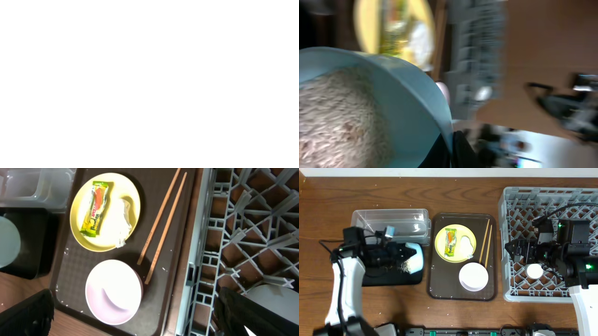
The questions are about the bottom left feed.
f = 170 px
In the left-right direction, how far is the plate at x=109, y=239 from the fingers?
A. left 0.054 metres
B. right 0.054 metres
A.
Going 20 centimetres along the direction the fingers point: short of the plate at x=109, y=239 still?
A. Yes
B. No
A.
